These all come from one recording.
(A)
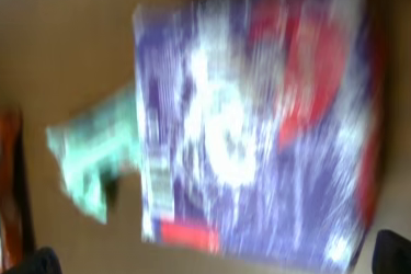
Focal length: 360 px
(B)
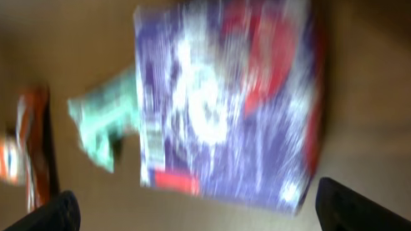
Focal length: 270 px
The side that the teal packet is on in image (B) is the left.
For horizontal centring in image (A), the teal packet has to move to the right.
